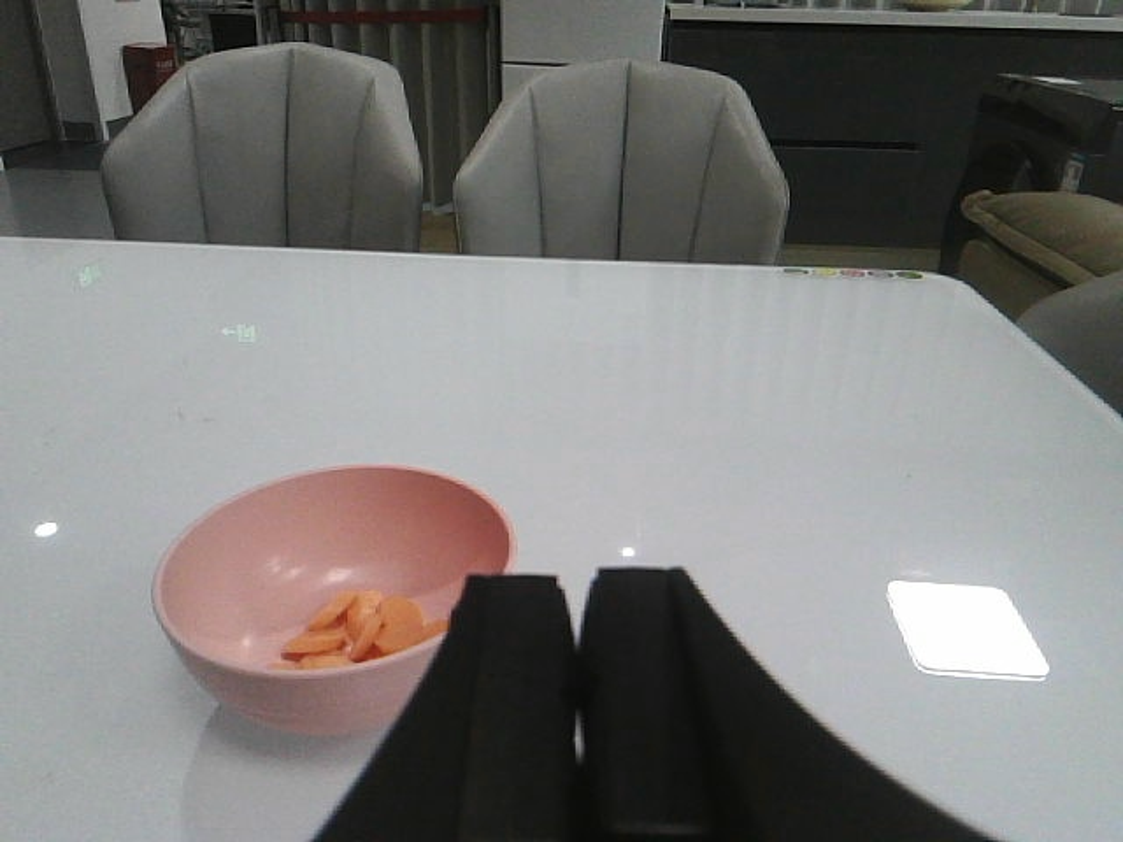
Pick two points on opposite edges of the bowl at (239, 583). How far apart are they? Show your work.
Physical size: about 12.6 cm
Edges: (227, 705), (408, 467)
Size in the image = sqrt((408 - 227)^2 + (705 - 467)^2) = 299 px
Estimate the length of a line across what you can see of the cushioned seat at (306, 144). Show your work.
Physical size: about 44.0 cm
Edges: (115, 138), (417, 149)
Size in the image = sqrt((417 - 115)^2 + (149 - 138)^2) = 302 px
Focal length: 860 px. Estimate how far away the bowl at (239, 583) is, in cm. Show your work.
Depth = focal length * physical size / size in the image = 860 * 12.6 / 299 = 36.2 cm
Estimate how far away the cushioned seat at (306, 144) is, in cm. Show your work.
Depth = focal length * physical size / size in the image = 860 * 44.0 / 302 = 125.3 cm
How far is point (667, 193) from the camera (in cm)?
126.4
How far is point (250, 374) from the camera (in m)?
0.632
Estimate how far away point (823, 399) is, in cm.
62.0
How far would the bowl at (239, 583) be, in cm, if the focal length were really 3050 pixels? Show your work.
Depth = focal length * physical size / size in the image = 3050 * 12.6 / 299 = 128.5 cm
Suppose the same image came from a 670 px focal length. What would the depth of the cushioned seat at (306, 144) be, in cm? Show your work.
Depth = focal length * physical size / size in the image = 670 * 44.0 / 302 = 97.6 cm
